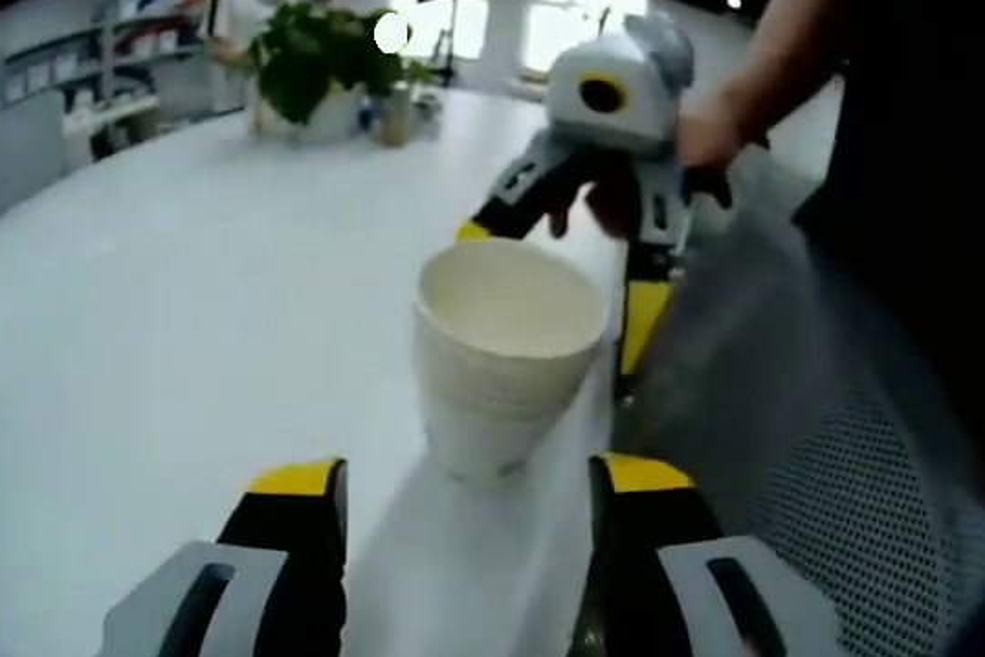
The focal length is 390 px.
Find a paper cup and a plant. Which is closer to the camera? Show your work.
Paper cup: at (510, 322), depth ~ 15.7 cm
Plant: at (310, 48), depth ~ 52.7 cm
Depths: 15.7 < 52.7
Answer: paper cup
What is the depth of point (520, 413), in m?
0.123
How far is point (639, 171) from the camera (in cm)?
20.1
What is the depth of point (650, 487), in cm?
8.5
